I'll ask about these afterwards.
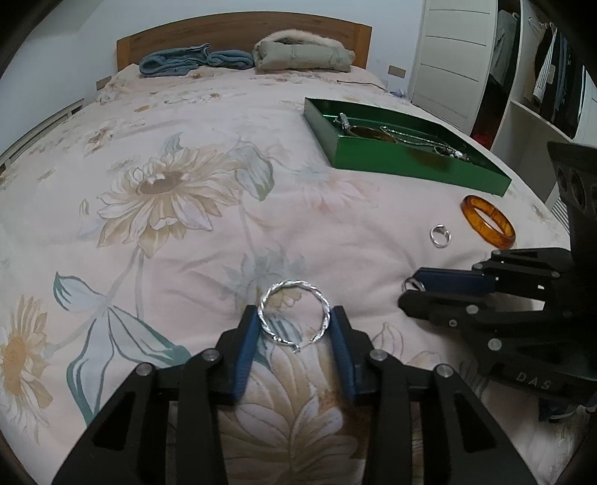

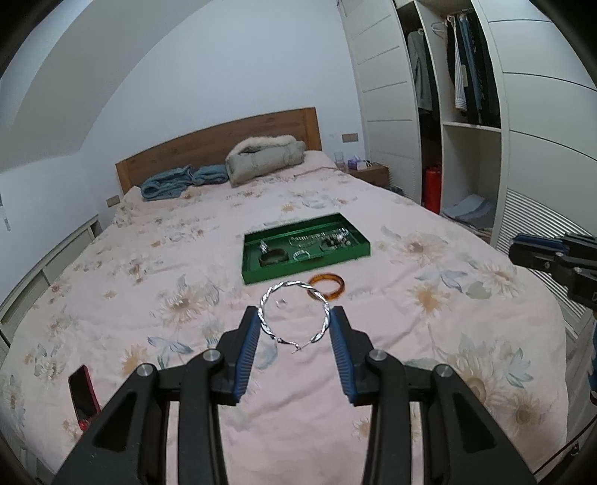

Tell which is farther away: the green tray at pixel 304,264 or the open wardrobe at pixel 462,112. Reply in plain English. Comparing the green tray at pixel 304,264 with the open wardrobe at pixel 462,112, the object at greater depth is the open wardrobe.
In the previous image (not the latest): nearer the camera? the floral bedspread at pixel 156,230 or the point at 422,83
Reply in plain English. In the comparison between the floral bedspread at pixel 156,230 and the point at 422,83, the closer to the camera is the floral bedspread at pixel 156,230.
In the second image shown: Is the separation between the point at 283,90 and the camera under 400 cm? yes
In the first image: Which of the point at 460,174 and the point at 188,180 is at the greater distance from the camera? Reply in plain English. Between the point at 460,174 and the point at 188,180, the object deeper in the scene is the point at 460,174.
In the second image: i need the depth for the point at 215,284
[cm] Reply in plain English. The point at 215,284 lies at roughly 51.6 cm from the camera.
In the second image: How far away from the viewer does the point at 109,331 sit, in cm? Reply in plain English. The point at 109,331 sits 39.3 cm from the camera.
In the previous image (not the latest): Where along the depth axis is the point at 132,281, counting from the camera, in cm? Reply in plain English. Looking through the camera, the point at 132,281 is about 10.0 cm away.
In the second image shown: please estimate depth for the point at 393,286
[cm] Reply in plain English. The point at 393,286 appears at a camera distance of 41.6 cm.
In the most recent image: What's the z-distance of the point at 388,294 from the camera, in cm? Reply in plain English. The point at 388,294 appears at a camera distance of 40.0 cm.
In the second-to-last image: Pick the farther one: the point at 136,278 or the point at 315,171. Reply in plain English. Given the point at 136,278 and the point at 315,171, the farther one from the lens is the point at 315,171.
